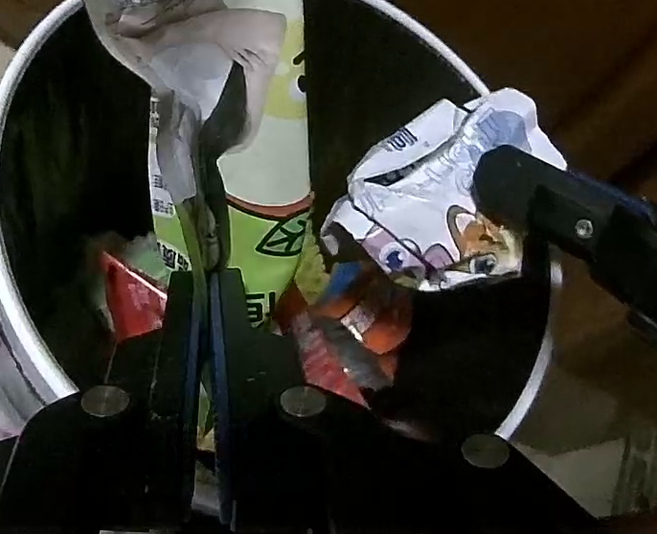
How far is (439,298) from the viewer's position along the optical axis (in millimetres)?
254

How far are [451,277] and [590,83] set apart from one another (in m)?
0.39

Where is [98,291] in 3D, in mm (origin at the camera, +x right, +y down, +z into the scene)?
(-77, 10, 191)

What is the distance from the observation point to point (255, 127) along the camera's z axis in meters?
0.11

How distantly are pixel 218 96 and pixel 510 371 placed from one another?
5.59 inches

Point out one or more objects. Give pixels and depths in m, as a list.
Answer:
- crumpled cartoon-printed wrapper (418, 206): 0.172 m

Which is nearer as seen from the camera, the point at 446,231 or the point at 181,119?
the point at 181,119

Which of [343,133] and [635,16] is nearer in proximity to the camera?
[343,133]

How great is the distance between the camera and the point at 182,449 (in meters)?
0.08

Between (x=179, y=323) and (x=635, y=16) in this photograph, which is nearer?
(x=179, y=323)

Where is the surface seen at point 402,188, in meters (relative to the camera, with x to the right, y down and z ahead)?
(0.022, -0.023, 0.174)

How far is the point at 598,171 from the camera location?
21.55 inches

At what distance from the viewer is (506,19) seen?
0.45m

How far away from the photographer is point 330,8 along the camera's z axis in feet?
0.75

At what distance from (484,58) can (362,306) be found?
34.3 cm

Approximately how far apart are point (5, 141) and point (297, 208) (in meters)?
0.08

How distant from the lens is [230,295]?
4.24 inches

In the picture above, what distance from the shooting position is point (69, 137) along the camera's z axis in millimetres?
183
